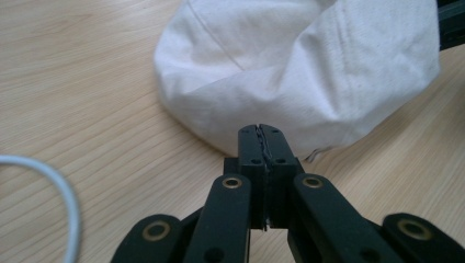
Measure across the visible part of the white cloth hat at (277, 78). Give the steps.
True span ≈ 18.1 cm
Edge pixels: (158, 78), (432, 78)
Span in the image = 432 - 158 = 274 px
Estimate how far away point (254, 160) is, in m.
0.082
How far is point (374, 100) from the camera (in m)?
0.130
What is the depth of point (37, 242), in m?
0.133
